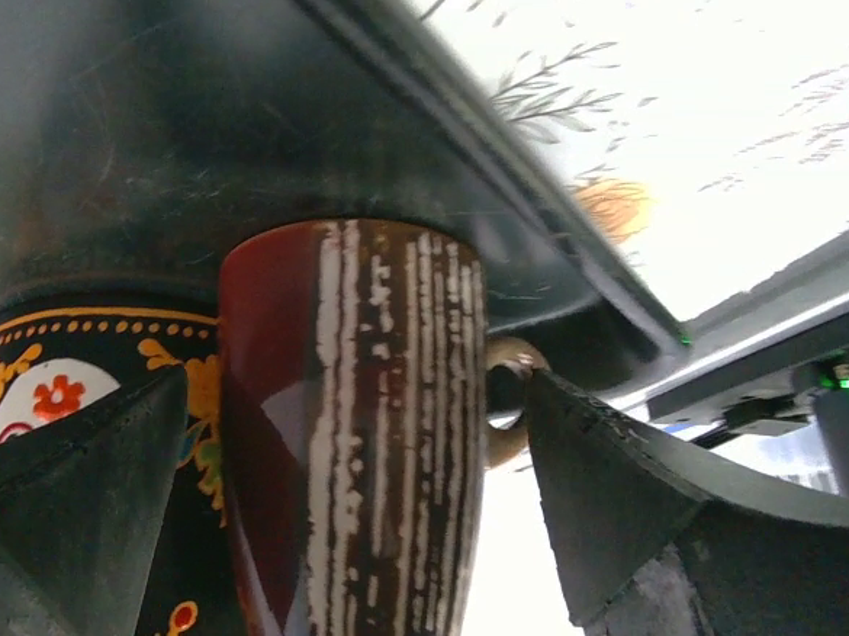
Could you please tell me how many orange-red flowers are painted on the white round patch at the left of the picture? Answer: Just one
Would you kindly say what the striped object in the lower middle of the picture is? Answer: It is a dark red and brown mug with whitish stripes.
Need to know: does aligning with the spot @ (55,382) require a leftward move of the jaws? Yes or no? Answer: Yes
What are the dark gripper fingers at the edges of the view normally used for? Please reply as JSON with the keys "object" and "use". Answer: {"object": "gripper fingers", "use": "grasping and holding objects"}
